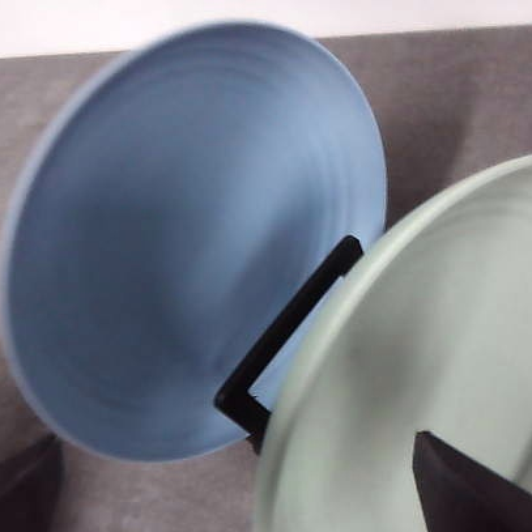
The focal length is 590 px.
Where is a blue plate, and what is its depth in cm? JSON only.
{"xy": [203, 173], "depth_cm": 26.7}
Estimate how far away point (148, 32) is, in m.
0.511
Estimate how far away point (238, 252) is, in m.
0.296
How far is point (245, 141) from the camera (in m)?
0.270
